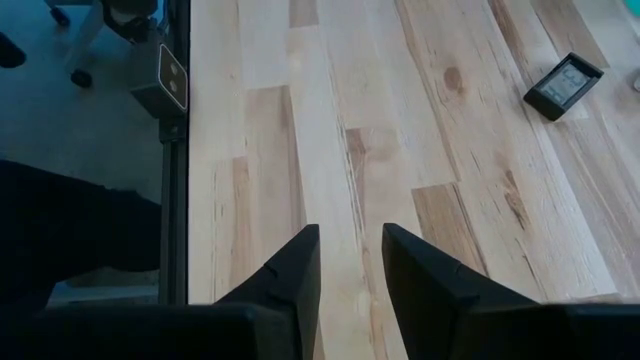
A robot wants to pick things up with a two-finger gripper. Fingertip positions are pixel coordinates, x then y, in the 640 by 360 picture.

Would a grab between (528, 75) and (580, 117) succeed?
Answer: Yes

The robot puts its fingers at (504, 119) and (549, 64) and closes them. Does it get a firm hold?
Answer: No

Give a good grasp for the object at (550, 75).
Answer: [[533, 71], [586, 109]]

